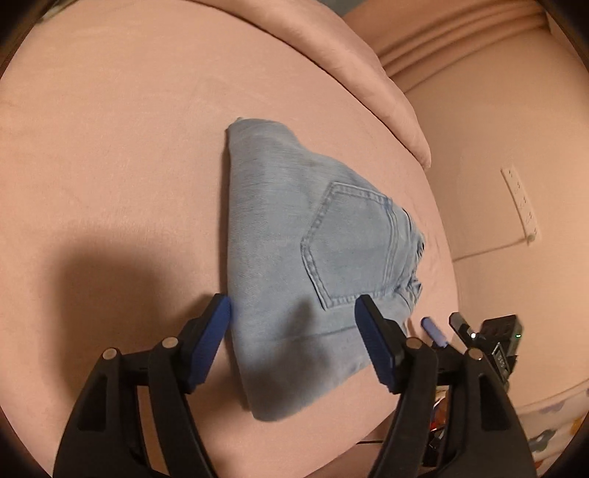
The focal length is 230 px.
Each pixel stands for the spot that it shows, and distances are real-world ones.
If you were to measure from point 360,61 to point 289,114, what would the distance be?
1.052 ft

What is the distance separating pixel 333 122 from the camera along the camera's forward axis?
11.49 inches

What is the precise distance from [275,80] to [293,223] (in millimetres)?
212

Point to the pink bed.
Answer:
(110, 147)

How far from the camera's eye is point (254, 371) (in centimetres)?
10.6

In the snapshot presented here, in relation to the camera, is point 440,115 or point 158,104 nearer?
point 158,104

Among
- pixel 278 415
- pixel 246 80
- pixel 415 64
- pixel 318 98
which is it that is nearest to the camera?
pixel 278 415

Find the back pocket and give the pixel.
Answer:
(350,243)

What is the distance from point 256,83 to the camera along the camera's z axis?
0.675ft

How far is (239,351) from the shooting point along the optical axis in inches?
4.24

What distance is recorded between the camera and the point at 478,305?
2.770ft

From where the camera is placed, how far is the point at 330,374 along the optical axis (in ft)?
0.425

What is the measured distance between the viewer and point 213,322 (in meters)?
0.095

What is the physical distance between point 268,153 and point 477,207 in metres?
1.234

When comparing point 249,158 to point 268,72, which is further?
point 268,72

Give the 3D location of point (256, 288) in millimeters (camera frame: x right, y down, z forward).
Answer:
(-20, 26, 119)

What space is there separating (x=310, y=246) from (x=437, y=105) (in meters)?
1.511

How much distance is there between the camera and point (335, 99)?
336 mm

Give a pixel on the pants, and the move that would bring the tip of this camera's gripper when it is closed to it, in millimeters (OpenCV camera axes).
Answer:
(295, 265), offset (1, -20, 6)

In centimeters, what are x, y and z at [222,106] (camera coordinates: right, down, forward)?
(-6.1, -11.5, 16.5)
